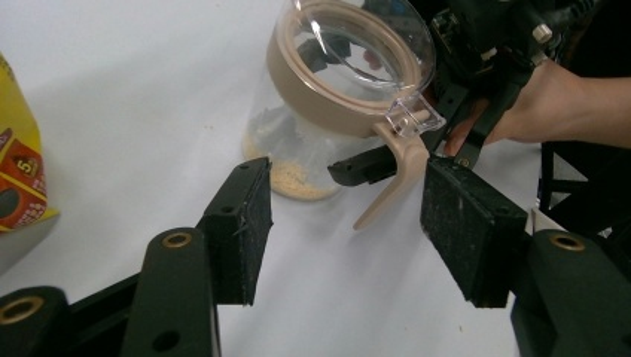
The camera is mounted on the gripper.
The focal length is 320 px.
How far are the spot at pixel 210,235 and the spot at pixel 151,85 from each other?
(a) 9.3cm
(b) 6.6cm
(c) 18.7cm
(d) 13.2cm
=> (c)
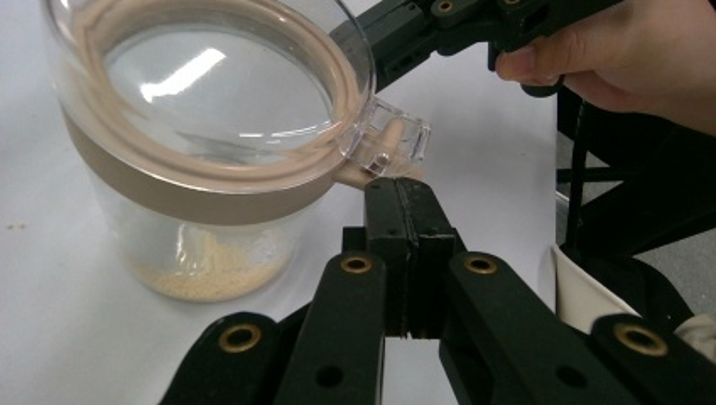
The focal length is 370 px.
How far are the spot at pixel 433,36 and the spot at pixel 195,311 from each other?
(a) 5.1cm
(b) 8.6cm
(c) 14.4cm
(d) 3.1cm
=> (c)
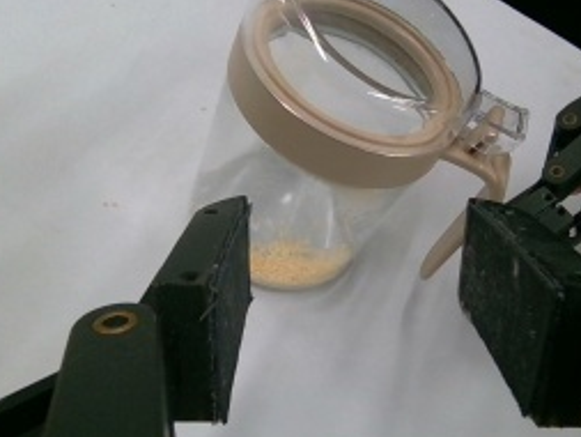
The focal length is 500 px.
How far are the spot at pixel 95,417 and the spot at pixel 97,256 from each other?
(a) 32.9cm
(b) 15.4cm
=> (b)
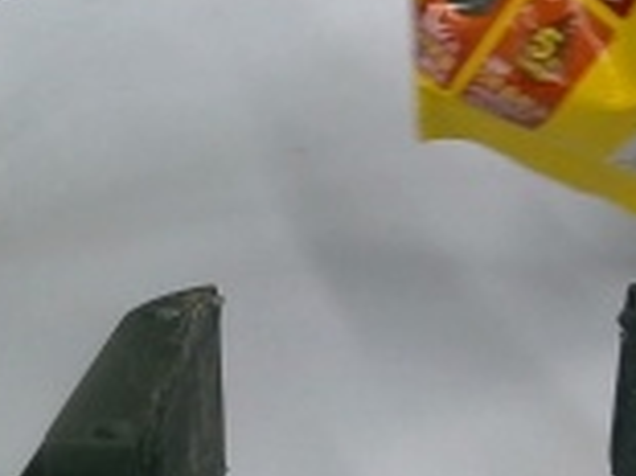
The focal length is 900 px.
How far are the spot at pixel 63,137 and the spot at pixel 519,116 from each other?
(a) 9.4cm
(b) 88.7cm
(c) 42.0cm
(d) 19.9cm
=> (d)
